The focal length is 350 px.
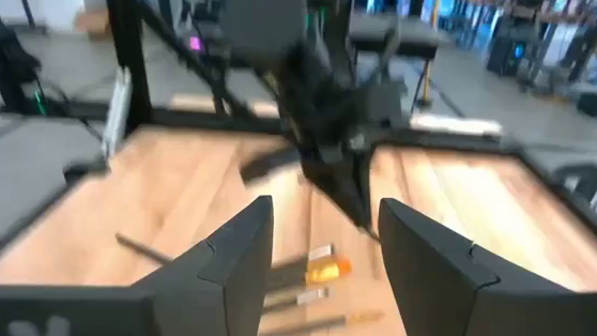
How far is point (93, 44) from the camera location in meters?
4.529

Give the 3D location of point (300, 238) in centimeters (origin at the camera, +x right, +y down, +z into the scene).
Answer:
(0.2, 8.6, 42.2)

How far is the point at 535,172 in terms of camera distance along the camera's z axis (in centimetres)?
59.5

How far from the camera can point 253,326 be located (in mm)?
81

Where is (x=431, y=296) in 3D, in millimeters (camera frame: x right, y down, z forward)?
(28, 27, 72)

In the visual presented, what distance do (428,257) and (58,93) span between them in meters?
0.826

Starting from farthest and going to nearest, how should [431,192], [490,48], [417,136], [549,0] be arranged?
[490,48] > [549,0] > [417,136] > [431,192]

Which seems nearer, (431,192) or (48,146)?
(431,192)

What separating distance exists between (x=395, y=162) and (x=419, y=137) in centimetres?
10.5

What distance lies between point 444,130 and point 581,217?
0.952 ft

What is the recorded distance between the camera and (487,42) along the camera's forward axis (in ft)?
15.543

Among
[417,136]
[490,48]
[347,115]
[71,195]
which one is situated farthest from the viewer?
[490,48]

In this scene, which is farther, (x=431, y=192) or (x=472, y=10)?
(x=472, y=10)

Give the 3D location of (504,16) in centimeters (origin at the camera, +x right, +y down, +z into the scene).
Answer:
(262.1, -192.4, 438.2)

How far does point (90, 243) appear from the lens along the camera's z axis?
0.392m

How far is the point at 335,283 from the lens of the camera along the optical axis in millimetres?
366

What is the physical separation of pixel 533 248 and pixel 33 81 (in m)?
0.874

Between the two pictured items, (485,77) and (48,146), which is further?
(485,77)

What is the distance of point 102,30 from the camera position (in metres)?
4.684

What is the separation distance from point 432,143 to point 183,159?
452 millimetres

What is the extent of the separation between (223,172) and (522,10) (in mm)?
4990

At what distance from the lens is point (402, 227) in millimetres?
85

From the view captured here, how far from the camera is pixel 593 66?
3665 mm
